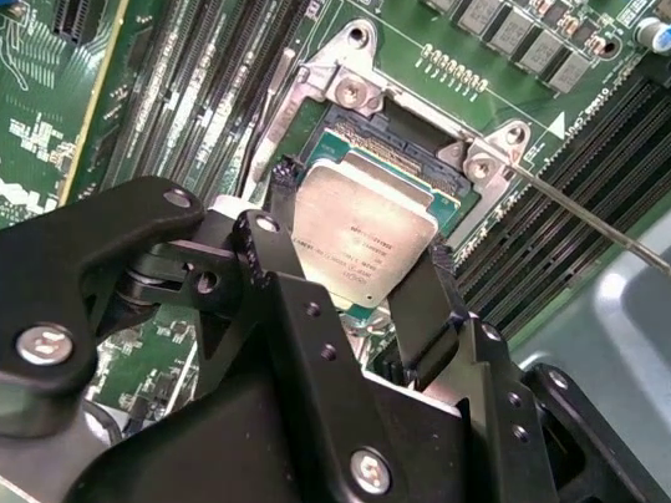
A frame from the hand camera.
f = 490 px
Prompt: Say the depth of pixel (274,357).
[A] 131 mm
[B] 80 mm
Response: [B]

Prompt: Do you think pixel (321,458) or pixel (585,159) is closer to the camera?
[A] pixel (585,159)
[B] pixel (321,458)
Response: [B]

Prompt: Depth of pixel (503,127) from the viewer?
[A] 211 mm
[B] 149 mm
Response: [B]

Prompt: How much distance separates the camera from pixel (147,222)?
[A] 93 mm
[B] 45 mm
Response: [A]

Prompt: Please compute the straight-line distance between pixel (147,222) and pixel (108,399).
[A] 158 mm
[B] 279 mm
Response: [A]

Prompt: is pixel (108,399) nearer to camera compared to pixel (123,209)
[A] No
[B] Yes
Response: [A]

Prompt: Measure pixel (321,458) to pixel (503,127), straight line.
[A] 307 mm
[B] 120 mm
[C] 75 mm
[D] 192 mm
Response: [B]

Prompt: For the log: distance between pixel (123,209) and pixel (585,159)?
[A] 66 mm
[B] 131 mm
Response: [B]

